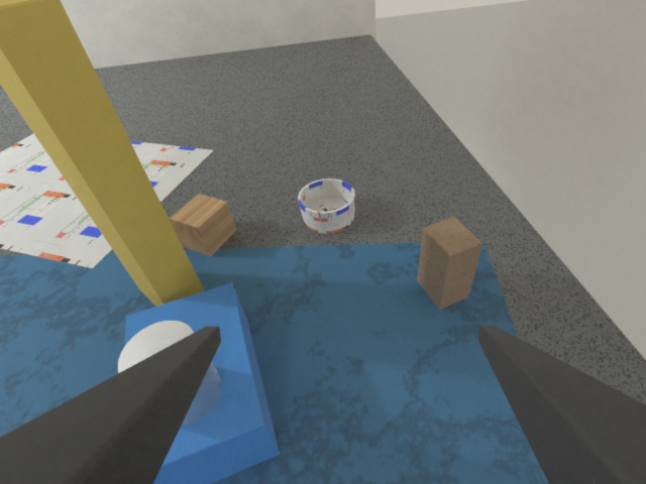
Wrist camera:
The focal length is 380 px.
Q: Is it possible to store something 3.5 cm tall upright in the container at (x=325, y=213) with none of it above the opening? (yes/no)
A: No.
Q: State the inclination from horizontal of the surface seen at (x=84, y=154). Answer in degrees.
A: 90 degrees.
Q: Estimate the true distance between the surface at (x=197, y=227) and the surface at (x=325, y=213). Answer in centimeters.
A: 11.0 cm.
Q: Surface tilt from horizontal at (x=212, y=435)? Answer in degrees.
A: 0 degrees.
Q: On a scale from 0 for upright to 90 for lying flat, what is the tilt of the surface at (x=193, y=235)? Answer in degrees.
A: 0 degrees.
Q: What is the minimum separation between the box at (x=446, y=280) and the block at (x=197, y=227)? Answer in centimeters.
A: 18.0 cm.
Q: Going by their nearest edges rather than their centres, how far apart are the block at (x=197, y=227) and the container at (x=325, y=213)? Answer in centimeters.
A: 6.3 cm.
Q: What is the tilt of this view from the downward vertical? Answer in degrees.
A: 47 degrees.
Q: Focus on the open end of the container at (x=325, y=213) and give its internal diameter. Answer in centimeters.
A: 5.0 cm.
